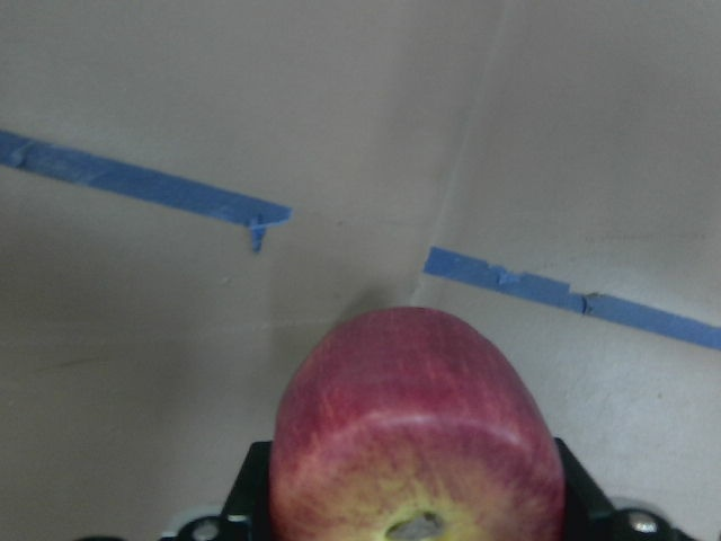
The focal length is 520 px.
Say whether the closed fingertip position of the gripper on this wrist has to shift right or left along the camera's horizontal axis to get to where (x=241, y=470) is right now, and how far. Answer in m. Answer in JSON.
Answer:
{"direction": "left", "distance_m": 0.043}

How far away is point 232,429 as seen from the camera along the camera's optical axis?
7.26 inches

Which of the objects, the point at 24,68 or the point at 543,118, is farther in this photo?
the point at 543,118

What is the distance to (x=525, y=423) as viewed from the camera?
13.2 cm

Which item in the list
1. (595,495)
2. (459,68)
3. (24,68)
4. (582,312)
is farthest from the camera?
(582,312)

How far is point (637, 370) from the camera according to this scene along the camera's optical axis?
0.214 m

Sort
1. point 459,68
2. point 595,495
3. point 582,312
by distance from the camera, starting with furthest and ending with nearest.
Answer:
point 582,312 > point 459,68 > point 595,495

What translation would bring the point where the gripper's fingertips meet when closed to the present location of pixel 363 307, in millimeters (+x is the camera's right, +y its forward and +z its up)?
(-12, 24, 45)

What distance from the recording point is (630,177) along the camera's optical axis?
19.5cm

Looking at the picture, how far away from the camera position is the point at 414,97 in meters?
0.173

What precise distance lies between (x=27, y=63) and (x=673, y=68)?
214 millimetres

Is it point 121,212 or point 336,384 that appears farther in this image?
point 121,212

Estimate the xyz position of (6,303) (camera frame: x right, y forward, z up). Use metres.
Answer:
(-0.111, 0.162, -0.010)

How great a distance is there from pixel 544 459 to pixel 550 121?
0.115 meters

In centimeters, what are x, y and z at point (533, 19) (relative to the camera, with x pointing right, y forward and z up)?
(5.7, 17.6, 8.5)

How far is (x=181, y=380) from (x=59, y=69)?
0.337 ft

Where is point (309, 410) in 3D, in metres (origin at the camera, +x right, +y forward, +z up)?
(-0.014, 0.137, -0.036)

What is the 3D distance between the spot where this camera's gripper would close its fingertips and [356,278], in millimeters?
61

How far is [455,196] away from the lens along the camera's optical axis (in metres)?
0.183

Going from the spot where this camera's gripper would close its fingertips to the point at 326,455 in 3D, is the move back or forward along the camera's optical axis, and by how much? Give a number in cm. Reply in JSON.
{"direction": "back", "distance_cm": 3.6}

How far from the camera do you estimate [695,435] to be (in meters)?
0.227

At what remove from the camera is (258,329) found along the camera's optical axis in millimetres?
179

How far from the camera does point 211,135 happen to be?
163 millimetres

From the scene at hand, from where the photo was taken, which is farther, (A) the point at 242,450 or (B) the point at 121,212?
(A) the point at 242,450

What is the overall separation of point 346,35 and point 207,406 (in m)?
0.131

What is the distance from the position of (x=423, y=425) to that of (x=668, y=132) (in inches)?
5.95

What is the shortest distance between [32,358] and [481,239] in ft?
0.508
